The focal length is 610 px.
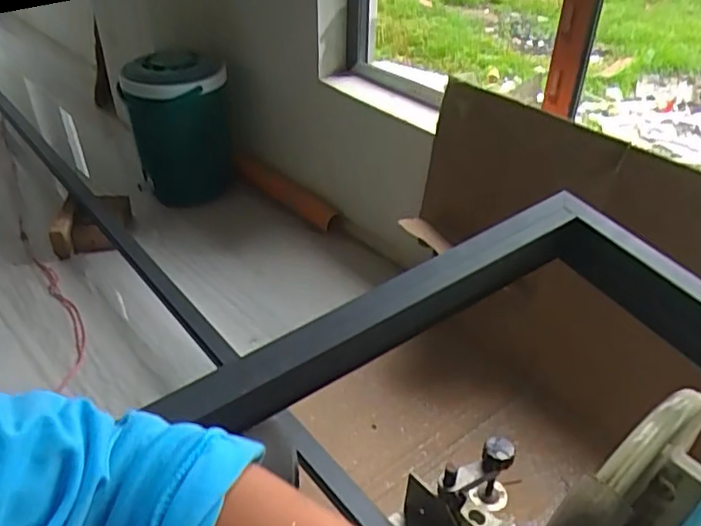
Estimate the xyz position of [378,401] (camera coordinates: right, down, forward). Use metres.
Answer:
(0.050, 0.244, 1.077)

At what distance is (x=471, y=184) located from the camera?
3.610 feet

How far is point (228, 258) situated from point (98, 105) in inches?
50.32

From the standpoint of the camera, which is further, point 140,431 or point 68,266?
point 68,266

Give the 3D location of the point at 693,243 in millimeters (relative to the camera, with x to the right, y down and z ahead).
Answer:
(511, -29, 909)

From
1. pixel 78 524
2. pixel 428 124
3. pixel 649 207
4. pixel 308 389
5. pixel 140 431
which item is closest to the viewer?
pixel 78 524

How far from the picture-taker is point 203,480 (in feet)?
0.89

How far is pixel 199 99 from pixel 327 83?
0.36m

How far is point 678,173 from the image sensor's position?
83.5cm

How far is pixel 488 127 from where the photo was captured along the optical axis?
96.4 centimetres

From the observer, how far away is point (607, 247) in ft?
1.73

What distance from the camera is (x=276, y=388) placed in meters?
0.47

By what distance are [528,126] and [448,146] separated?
0.442 feet

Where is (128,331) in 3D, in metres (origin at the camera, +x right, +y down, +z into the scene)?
(-0.469, 0.144, 1.291)

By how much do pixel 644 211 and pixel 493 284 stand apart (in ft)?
1.62

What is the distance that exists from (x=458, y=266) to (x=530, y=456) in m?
0.56

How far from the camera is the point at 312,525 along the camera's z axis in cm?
26.2

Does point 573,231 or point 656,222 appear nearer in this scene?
point 573,231

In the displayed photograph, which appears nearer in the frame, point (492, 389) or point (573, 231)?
point (573, 231)

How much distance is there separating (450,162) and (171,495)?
0.88m

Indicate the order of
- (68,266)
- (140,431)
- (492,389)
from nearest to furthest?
(140,431)
(492,389)
(68,266)

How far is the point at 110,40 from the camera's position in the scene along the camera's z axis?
1996mm

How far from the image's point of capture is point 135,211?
5.591 ft
